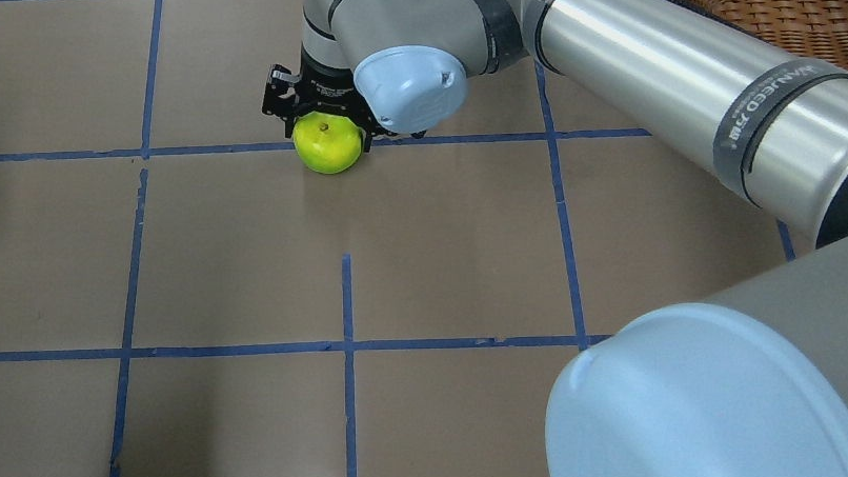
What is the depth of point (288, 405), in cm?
76.5
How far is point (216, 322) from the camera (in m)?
0.803
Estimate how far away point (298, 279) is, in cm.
81.9
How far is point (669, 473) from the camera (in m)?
0.207
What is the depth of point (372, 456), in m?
0.739
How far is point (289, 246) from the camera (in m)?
0.833
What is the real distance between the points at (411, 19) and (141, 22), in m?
0.536
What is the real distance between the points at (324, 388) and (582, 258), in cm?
31.4
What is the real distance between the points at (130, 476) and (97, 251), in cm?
24.7
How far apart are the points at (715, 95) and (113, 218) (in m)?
0.670
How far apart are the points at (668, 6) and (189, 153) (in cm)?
58.7
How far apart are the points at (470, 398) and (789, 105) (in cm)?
49.6
